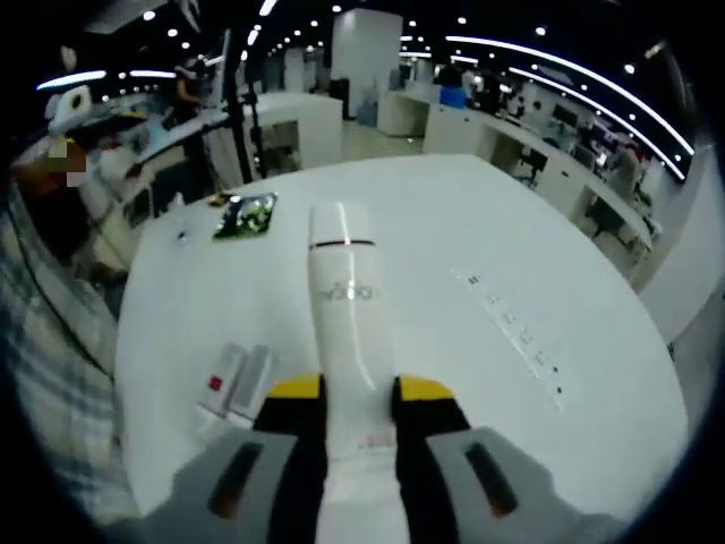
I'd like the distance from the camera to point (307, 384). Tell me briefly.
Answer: That's 3.7in.
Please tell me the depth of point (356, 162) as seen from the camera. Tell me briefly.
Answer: It's roughly 25.1in from the lens.
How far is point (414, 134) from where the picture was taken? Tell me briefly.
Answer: 128.8in.
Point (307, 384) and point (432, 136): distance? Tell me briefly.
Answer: Looks like 117.4in.
